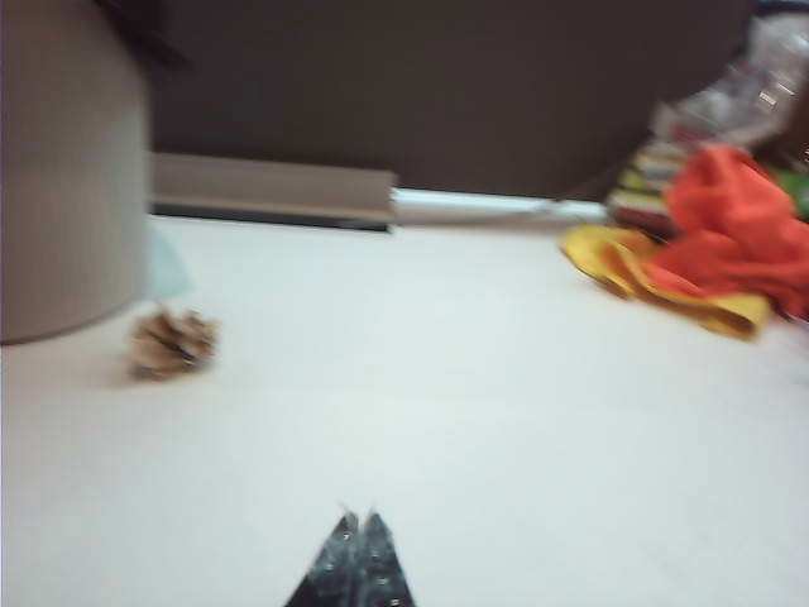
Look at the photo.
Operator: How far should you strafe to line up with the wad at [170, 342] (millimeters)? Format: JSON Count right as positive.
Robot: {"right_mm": -168}
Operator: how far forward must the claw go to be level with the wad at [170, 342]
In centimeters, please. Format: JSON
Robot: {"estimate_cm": 26.9}
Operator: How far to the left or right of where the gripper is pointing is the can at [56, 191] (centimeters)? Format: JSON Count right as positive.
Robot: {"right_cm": -24.5}
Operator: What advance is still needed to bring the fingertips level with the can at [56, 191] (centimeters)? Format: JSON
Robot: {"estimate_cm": 31.6}
